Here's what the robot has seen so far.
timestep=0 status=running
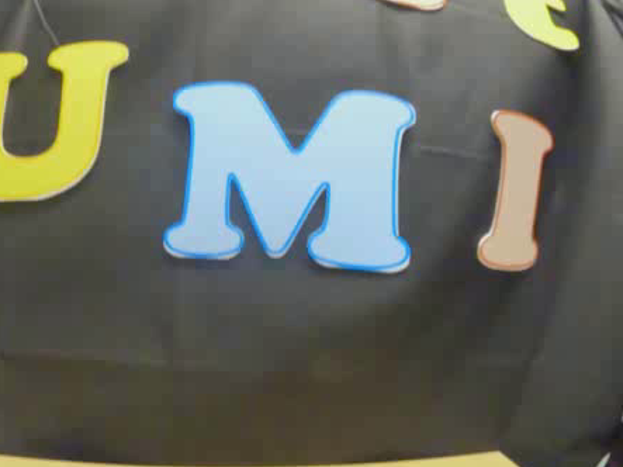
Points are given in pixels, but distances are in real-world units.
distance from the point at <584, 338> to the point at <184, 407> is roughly 863 mm
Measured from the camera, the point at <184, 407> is 686 mm away.
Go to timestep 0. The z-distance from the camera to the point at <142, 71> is 740 mm.
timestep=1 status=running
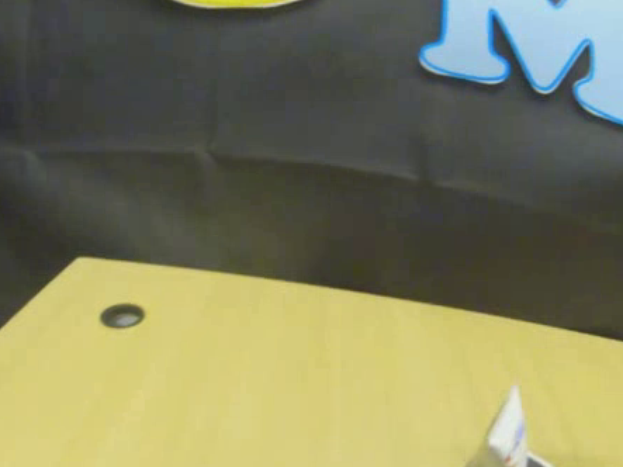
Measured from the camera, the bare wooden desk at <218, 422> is 384 mm away.
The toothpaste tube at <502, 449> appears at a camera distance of 196 mm.
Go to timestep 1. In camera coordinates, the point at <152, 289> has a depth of 623 mm.
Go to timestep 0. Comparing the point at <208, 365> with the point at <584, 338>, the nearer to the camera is the point at <208, 365>.
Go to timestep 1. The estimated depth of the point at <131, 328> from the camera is 520 mm.
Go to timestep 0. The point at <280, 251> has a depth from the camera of 749 mm.
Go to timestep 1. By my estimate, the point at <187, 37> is 671 mm from the camera.
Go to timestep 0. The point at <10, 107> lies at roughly 685 mm from the camera.
